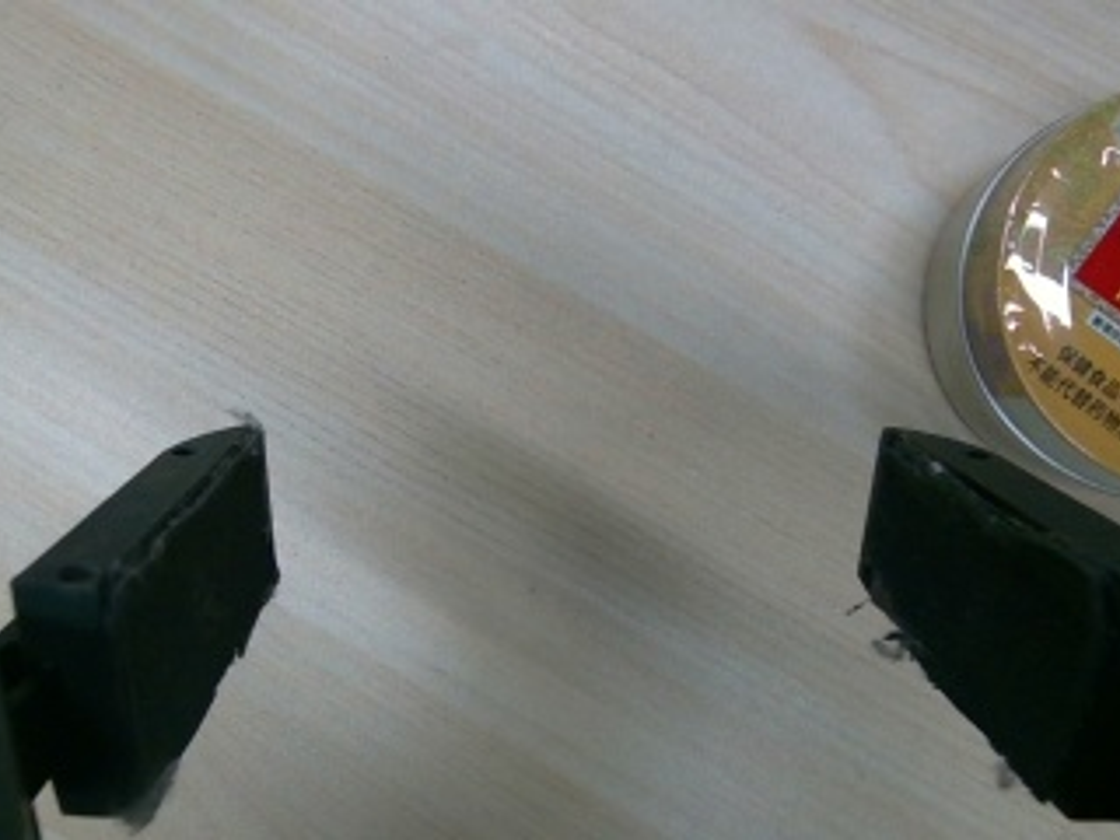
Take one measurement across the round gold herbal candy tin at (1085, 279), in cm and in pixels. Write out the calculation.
True span ≈ 6.1 cm
Opposite edges: (1085, 110), (1085, 481)
Apparent span = 481 − 110 = 371 px
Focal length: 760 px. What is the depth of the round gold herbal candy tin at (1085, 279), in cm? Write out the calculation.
Depth = focal length × true span / apparent span = 760 × 6.1 / 371 = 12.5 cm
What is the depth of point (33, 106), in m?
0.153
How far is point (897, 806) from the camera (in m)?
0.144
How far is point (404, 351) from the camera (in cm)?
14.9
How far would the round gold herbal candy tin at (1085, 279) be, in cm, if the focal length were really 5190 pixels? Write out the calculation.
Depth = focal length × true span / apparent span = 5190 × 6.1 / 371 = 85.3 cm
